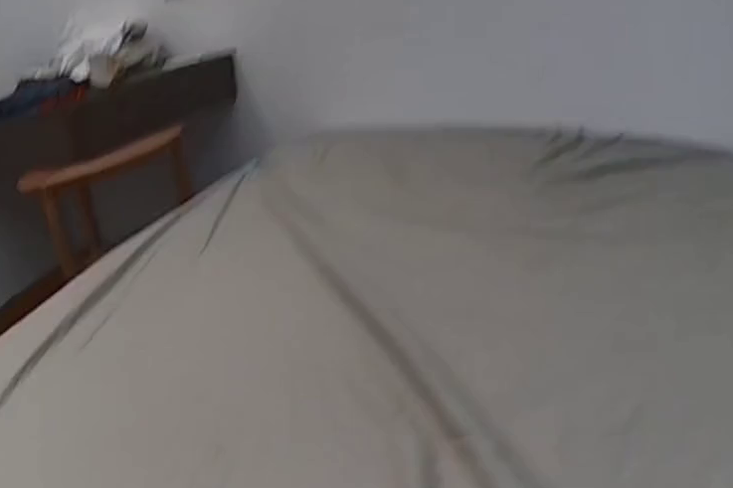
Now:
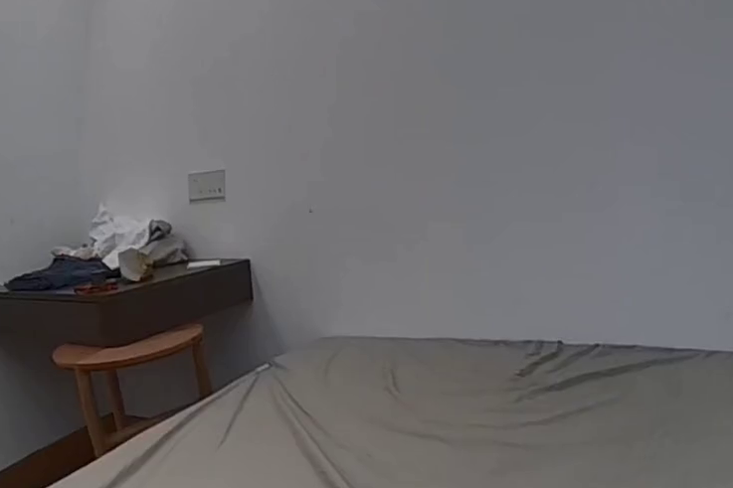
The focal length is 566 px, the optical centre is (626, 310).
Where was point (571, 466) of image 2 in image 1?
[611, 259]
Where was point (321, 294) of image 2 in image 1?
[314, 85]
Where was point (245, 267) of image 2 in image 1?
[228, 62]
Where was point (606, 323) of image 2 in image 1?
[631, 115]
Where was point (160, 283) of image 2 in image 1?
[134, 87]
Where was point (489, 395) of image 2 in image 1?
[508, 183]
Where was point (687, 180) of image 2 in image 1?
out of view
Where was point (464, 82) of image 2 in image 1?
out of view
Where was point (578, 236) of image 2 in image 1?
[607, 18]
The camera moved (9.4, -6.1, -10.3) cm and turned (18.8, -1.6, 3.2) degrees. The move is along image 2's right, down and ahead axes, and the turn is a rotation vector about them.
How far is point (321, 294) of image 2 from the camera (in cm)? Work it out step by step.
Same point in image 1: (314, 85)
Lens distortion: too large to triangulate
Depth ≈ 157.2 cm
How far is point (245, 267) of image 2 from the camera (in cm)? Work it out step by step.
Same point in image 1: (228, 62)
Lens distortion: too large to triangulate
Depth ≈ 154.1 cm
